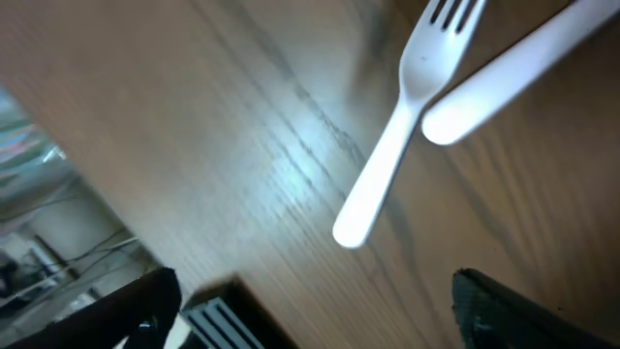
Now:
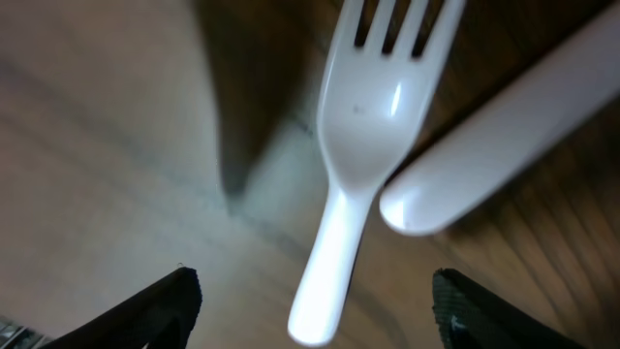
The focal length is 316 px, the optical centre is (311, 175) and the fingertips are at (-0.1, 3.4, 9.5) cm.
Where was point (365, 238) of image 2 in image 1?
[408, 149]
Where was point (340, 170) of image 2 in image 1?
[407, 89]
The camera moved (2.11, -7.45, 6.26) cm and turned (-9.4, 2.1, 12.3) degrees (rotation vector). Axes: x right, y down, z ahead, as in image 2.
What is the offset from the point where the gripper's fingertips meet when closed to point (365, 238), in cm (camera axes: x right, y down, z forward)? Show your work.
Same point in image 1: (408, 149)
Lens distortion: small
Without the rotation = (408, 149) rotated by (9.4, -2.1, -12.3) degrees = (385, 77)
Disparity in y = 77 - 238 = -161 px
Pixels from centre = 77 - 175 = -98 px
Depth = (focal length * move down - pixels from centre * move ahead) / disparity = (316 * (-7.45) - (-98) * 6.26) / (-161) = (-2354.2 - (-613.48)) / (-161) = -1740.72 / (-161) = 10.8 cm
Right of the camera = (x - centre x) * depth / focal length = (365 - 311) * 10.8 / 316 = 1.8 cm
Down from the camera = (y - centre y) * depth / focal length = (238 - 175) * 10.8 / 316 = 2.2 cm
From the fingertips = (right, down, depth) - fingertips = (1.8, 2.2, 10.8) - (-0.1, 3.4, 9.5) = (1.9, -1.2, 1.3) cm
Between the fingers? no
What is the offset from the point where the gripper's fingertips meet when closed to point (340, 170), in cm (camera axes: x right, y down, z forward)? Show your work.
Same point in image 1: (407, 89)
Lens distortion: small
Without the rotation = (407, 89) rotated by (9.4, -2.1, -12.3) degrees = (373, 13)
Disparity in y = 13 - 170 = -157 px
Pixels from centre = 13 - 175 = -162 px
Depth = (focal length * move down - pixels from centre * move ahead) / disparity = (316 * (-7.45) - (-162) * 6.26) / (-157) = (-2354.2 - (-1014.12)) / (-157) = -1340.08 / (-157) = 8.5 cm
Right of the camera = (x - centre x) * depth / focal length = (340 - 311) * 8.5 / 316 = 0.8 cm
Down from the camera = (y - centre y) * depth / focal length = (170 - 175) * 8.5 / 316 = -0.1 cm
From the fingertips = (right, down, depth) - fingertips = (0.8, -0.1, 8.5) - (-0.1, 3.4, 9.5) = (0.9, -3.5, -1.0) cm
Between the fingers? no
